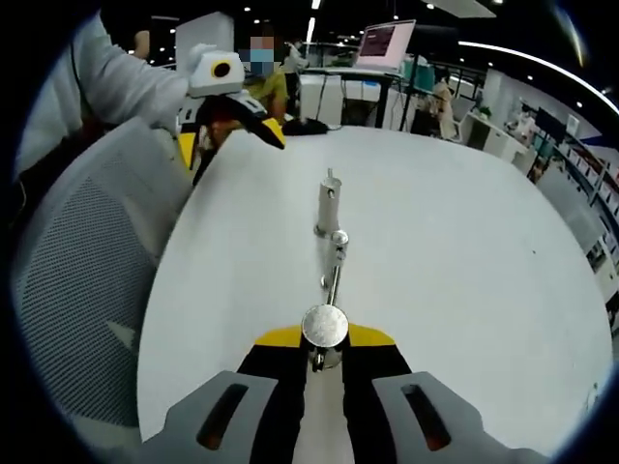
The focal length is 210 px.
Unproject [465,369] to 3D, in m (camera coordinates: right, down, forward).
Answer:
(0.133, 0.122, 0.119)

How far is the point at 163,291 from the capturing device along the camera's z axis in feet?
0.520

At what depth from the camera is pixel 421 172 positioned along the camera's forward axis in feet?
1.151

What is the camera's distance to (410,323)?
156mm

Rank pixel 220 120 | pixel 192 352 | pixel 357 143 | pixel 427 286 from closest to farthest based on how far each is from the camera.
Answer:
pixel 192 352 < pixel 427 286 < pixel 220 120 < pixel 357 143

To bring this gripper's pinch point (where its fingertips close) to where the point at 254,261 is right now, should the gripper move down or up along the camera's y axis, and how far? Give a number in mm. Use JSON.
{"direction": "up", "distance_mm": 36}

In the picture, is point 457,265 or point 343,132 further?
point 343,132

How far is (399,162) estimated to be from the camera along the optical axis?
14.50 inches

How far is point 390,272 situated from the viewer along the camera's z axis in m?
0.194

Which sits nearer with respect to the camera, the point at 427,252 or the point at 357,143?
the point at 427,252

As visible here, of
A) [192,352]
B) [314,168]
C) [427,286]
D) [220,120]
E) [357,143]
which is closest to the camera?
[192,352]

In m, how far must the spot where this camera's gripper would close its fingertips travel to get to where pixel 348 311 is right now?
0.044

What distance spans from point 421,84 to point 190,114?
1813 mm

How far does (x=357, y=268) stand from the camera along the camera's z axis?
0.196 m

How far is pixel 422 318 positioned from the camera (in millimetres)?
159

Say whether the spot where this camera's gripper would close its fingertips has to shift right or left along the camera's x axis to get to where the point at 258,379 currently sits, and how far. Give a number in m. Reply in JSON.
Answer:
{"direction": "left", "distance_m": 0.024}

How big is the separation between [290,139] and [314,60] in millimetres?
4500

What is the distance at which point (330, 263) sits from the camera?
15.3cm

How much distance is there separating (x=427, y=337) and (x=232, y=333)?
0.548 ft

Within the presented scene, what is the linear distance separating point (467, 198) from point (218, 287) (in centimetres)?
41.6

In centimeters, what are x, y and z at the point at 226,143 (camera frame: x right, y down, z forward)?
(-21.2, -21.2, 40.3)

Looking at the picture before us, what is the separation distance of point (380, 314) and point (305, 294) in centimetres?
6.9

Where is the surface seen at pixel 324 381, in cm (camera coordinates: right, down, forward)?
(0.4, 10.7, 12.3)

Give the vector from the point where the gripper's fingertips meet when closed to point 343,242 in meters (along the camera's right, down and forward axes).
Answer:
(0.012, -0.058, 0.008)

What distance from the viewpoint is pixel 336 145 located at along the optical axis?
40.1 cm

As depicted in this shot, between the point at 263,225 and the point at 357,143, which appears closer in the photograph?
the point at 263,225

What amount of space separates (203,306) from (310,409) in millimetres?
125
